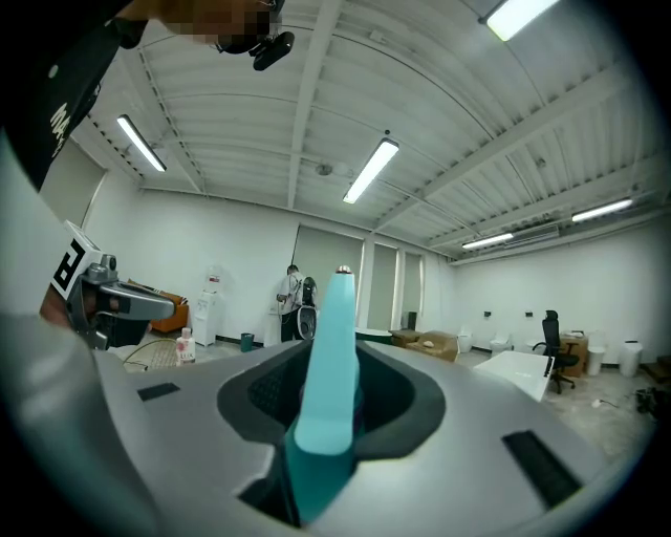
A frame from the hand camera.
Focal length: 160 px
[INFO] deeper object, the spot at pixel x=334, y=199 vs the spot at pixel x=439, y=291: The spot at pixel x=439, y=291
[INFO] deeper of the spot at pixel x=204, y=287 and the spot at pixel x=284, y=250: The spot at pixel x=284, y=250
[INFO] the spot at pixel x=479, y=322 z-depth: 319 centimetres
[INFO] closer one (the spot at pixel x=278, y=245, the spot at pixel x=392, y=327): The spot at pixel x=278, y=245
